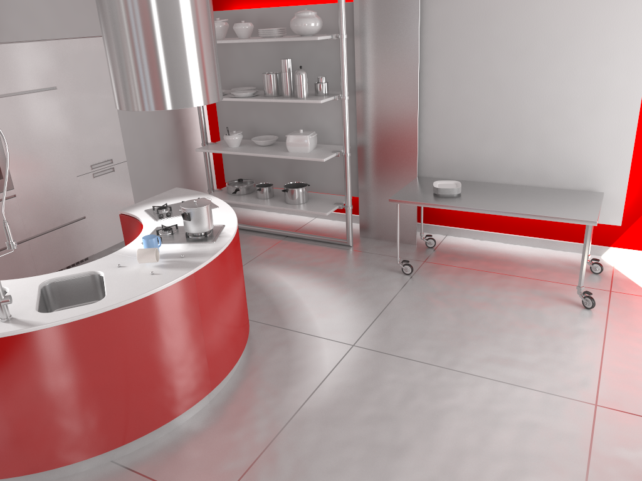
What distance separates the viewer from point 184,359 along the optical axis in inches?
119

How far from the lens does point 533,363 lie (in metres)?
3.50

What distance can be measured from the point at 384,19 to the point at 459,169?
57.2 inches

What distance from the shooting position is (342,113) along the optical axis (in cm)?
495

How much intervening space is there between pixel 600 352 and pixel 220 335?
242 centimetres

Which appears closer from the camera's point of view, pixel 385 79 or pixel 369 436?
pixel 369 436

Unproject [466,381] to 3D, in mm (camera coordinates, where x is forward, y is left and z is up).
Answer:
(3365, -882, -856)

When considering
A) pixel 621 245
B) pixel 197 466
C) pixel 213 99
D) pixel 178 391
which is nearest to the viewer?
pixel 197 466

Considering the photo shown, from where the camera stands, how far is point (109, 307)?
262 cm

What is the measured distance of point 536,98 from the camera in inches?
176

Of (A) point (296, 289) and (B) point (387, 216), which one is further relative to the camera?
(B) point (387, 216)

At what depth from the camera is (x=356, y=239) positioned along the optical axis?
18.3ft

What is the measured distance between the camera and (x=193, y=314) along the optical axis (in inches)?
119

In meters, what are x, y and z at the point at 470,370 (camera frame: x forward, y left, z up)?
(3.47, -0.93, -0.81)

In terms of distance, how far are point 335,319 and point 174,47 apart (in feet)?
7.14

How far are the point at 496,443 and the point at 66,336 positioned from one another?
2185 millimetres

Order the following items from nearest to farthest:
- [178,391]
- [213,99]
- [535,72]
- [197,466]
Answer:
[197,466], [178,391], [213,99], [535,72]

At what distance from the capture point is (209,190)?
602 centimetres

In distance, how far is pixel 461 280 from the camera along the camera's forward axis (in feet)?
15.1

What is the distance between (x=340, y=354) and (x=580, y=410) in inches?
57.5

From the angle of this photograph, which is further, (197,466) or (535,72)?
(535,72)

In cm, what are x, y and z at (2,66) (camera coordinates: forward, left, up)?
(432, 247, 135)

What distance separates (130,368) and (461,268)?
9.87 ft
